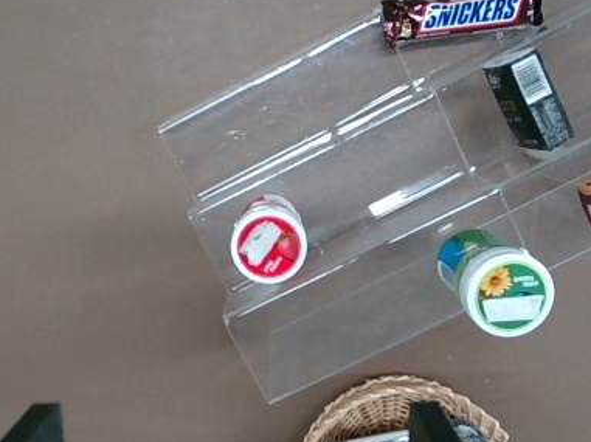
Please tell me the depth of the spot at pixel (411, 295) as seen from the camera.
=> 55.1 centimeters
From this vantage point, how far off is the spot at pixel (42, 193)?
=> 57.9 centimeters
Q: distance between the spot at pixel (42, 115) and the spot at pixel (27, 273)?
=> 15.4 centimeters
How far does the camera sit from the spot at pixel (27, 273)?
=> 59.5 centimeters
